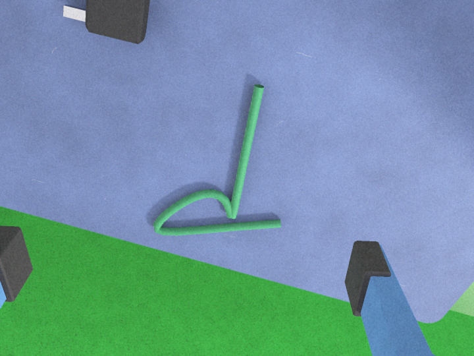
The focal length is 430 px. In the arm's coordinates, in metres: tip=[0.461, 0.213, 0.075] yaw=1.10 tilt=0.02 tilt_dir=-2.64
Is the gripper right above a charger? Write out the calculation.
Charger: pixel (113, 18)
Where the gripper would land: (222, 88)
Gap right in the picture ≈ -0.063 m
Gap up in the picture ≈ 0.045 m
Picture right, in the arm's axes = (cos(yaw), sin(yaw)) = (cos(1.10), sin(1.10)) = (0.454, 0.891)
Picture up, in the arm's axes = (-sin(yaw), cos(yaw)) = (-0.891, 0.454)
Move = gap right * picture right + gap up * picture up = -0.063 * (0.454, 0.891) + 0.045 * (-0.891, 0.454) = (-0.069, -0.036) m
Target = tip + move = (0.461, 0.213) + (-0.069, -0.036) = (0.392, 0.177) m
Distance to move = sqrt((-0.069)^2 + (-0.036)^2) = 0.078 m
Lined up (within 0.02 m)? 0.078 >= 0.02, so no
